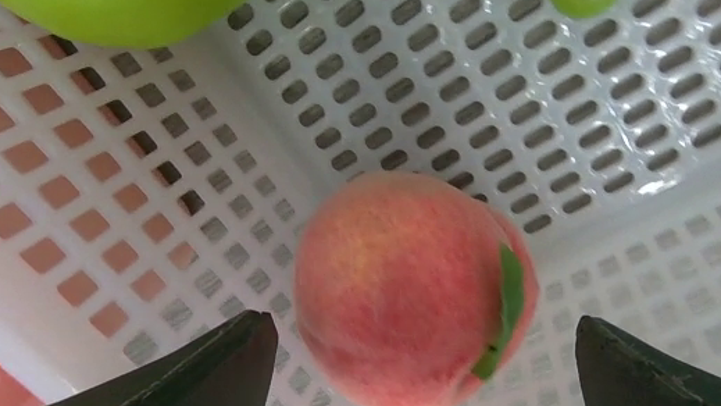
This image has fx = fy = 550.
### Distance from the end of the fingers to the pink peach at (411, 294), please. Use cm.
1.7 cm

